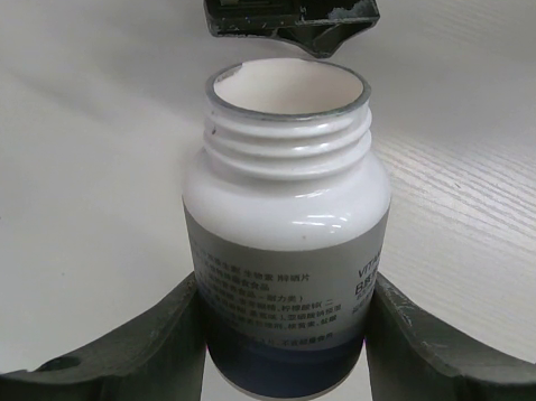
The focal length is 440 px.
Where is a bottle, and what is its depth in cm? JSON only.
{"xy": [287, 190], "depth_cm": 9.0}
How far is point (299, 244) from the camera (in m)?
0.09
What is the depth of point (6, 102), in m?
0.35
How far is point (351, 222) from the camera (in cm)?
9.4
